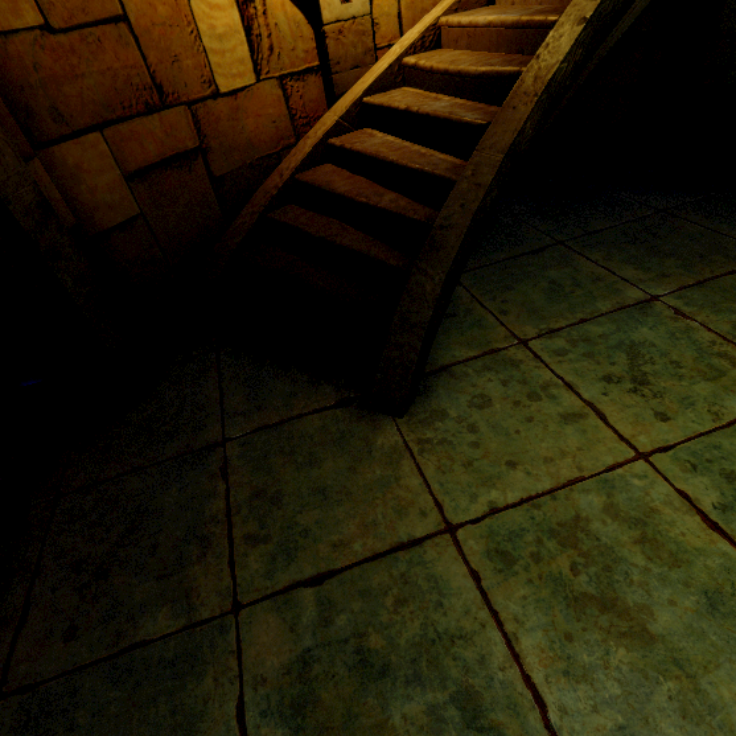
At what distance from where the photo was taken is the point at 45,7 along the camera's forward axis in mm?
2703

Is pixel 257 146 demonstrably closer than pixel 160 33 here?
No

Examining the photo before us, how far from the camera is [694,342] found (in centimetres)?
290

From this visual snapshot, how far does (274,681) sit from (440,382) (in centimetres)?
194

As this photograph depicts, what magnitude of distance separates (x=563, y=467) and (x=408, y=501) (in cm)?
86

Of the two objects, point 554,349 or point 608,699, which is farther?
point 554,349

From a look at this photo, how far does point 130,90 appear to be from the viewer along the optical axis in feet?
10.6

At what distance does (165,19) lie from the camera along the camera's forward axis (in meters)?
3.24

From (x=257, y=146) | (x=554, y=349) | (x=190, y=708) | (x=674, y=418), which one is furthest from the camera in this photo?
(x=257, y=146)

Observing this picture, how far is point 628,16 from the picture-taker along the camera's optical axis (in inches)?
91.2

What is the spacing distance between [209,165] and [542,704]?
4433mm

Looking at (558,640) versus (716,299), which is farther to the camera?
(716,299)

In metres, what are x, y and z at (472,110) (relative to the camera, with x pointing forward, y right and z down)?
(2.90, 0.70, -1.74)

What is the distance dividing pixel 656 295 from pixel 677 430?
1.37 meters

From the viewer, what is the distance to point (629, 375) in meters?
2.77

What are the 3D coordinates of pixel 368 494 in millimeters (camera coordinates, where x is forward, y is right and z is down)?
(2383, -4, 717)

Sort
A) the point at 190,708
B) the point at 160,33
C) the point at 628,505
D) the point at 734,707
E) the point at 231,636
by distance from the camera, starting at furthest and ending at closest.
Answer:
the point at 160,33 → the point at 628,505 → the point at 231,636 → the point at 190,708 → the point at 734,707

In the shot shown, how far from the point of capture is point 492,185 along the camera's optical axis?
2.49 m

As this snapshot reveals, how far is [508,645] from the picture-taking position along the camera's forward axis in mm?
1766

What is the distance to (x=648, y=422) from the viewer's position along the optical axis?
249cm

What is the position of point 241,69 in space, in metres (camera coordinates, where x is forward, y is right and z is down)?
(3.74, -1.13, -2.65)

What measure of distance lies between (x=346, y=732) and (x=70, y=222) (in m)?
3.61

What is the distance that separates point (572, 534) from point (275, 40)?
4.50m
